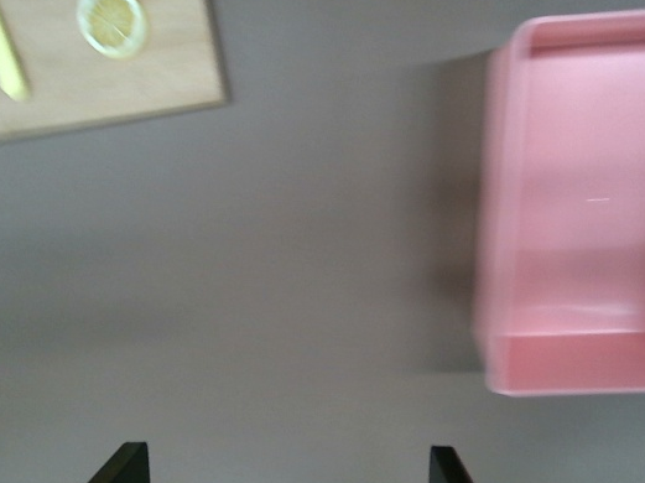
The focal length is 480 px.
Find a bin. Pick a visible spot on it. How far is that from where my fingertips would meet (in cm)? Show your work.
Where the fingertips would meet: pixel (293, 455), depth ≈ 16.4 cm
Bin: pixel (606, 204), depth ≈ 48.7 cm
Forward = object depth - fingertip depth = 48.7 - 16.4 = 32.3 cm
Right of the fingertips ≈ 29.8 cm
Down from the fingertips ≈ -13.7 cm
Total distance = sqrt(forward^2 + right^2 + down^2) = sqrt(32.3^2 + 29.8^2 + (-13.7)^2) = 46.0 cm
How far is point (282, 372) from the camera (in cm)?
57.0
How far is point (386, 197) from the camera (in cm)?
49.3
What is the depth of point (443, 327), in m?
0.542
